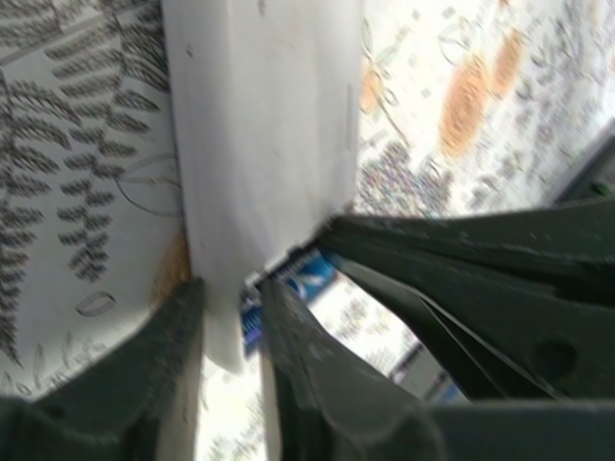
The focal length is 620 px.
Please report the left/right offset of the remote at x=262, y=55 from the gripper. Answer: right: 5mm
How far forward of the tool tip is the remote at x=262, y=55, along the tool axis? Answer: ~23mm
